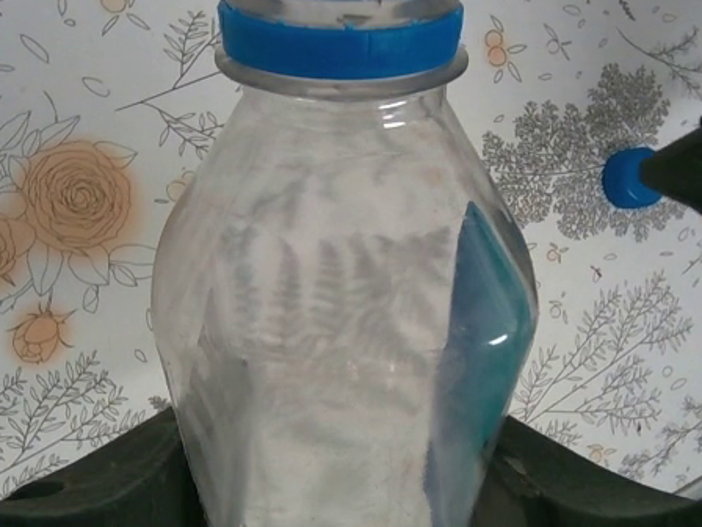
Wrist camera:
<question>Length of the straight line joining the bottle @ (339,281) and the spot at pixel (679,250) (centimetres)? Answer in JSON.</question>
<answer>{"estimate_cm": 31.3}</answer>
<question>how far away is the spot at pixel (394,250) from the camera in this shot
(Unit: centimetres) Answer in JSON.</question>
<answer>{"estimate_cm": 7.7}</answer>
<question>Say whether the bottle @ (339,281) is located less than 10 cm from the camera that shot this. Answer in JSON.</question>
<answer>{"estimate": true}</answer>
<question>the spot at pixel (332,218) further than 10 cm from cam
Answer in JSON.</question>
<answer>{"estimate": false}</answer>
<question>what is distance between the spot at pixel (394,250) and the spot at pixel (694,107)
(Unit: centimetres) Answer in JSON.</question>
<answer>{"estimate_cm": 32.3}</answer>
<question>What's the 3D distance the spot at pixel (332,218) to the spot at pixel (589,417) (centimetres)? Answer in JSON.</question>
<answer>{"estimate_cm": 28.9}</answer>
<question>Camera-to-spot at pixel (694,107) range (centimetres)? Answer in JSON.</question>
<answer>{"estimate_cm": 33.4}</answer>
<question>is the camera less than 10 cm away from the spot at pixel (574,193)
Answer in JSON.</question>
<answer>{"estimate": false}</answer>
